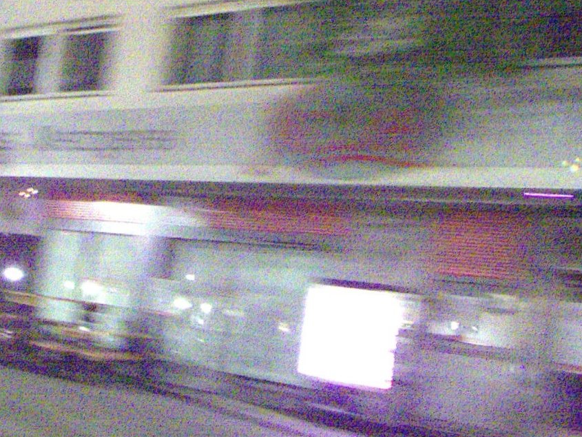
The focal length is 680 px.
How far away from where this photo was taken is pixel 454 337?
967 cm

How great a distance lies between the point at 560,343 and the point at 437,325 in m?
1.60

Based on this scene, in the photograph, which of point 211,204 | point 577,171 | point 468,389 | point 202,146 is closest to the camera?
point 577,171

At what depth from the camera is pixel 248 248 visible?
11122 mm

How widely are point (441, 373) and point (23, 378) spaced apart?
19.2 ft

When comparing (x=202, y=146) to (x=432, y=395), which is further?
(x=202, y=146)

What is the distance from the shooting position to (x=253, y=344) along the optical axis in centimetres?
1113

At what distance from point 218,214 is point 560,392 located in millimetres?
5650

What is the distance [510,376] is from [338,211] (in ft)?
10.8

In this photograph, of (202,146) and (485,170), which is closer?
(485,170)

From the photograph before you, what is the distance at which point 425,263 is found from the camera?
9.95m

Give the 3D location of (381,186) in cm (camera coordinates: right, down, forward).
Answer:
(116, -39, 936)

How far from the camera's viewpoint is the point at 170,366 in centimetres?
1121

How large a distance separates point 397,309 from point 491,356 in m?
1.50

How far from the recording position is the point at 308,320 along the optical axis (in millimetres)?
10844

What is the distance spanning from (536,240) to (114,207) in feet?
23.1

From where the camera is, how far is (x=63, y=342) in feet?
36.1

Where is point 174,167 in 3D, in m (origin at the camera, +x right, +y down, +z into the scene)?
(-1.85, -0.78, 10.70)

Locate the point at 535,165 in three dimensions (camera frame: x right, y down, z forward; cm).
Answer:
(285, -57, 867)

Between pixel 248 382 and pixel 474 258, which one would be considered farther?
pixel 248 382

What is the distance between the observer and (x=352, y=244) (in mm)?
10387

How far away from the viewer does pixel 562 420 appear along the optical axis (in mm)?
8830

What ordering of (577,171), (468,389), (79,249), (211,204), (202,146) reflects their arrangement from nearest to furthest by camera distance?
(577,171) < (468,389) < (202,146) < (211,204) < (79,249)
